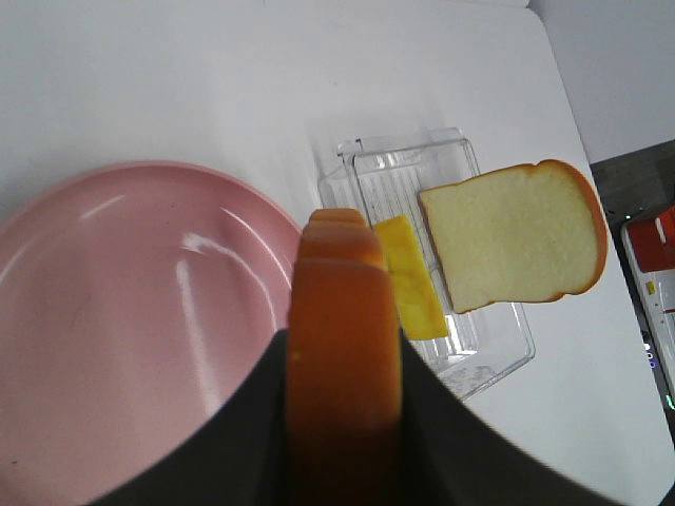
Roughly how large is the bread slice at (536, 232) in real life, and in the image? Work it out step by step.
Physical size ≈ 13.2 cm
Edge pixels: (439, 259), (601, 214)
Size in the image = √((601 - 439)² + (259 - 214)²) = 168 px
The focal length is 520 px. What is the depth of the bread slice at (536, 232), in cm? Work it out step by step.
Distance from the camera = focal length × physical size / size in the image = 520 × 13.2 / 168 = 40.9 cm
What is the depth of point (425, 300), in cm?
32.4
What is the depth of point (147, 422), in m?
0.282
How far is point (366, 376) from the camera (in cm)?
8.2
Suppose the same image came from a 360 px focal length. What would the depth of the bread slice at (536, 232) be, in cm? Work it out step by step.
Distance from the camera = focal length × physical size / size in the image = 360 × 13.2 / 168 = 28.3 cm
